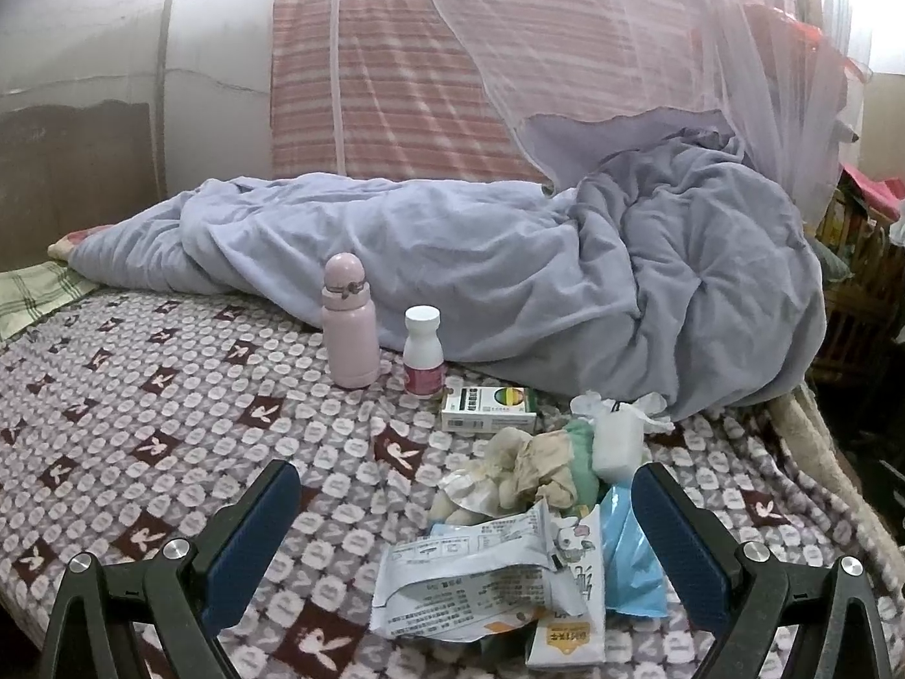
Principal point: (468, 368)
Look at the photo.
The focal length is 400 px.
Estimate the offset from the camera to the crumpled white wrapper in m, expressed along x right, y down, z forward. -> (0.004, 0.139, 0.213)
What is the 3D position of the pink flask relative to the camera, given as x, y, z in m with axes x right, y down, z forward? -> (-0.135, -0.040, 0.450)
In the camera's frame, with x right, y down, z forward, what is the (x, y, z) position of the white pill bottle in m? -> (-0.048, -0.006, 0.459)
